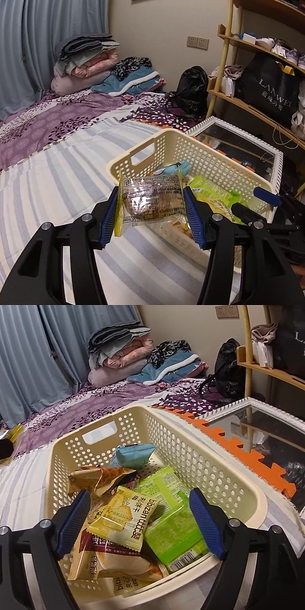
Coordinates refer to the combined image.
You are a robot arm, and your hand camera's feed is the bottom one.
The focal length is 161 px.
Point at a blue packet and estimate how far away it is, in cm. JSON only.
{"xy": [133, 453], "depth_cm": 25.6}
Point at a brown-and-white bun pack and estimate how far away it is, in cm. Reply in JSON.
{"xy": [114, 561], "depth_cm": 12.0}
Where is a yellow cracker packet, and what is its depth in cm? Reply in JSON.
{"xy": [125, 519], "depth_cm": 14.7}
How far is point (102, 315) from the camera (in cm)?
124.3
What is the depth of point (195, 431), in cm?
36.0
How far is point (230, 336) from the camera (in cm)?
66.5
